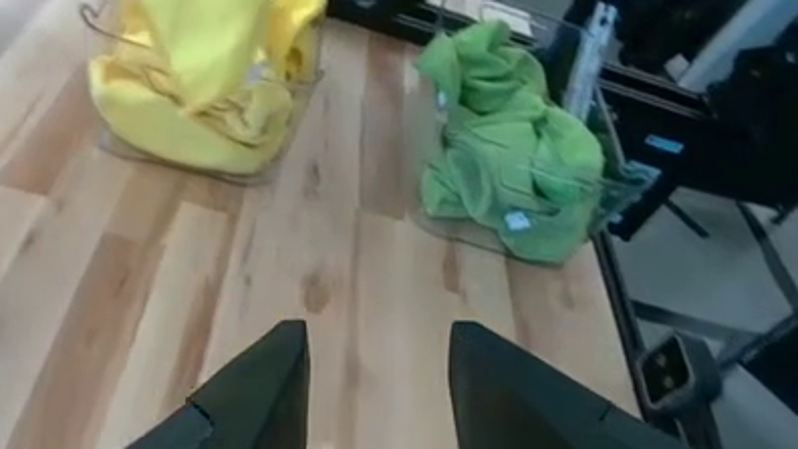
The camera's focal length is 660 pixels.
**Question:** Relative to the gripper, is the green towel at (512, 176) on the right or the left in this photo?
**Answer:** Right.

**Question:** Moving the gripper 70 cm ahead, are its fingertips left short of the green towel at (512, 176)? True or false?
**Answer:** False.

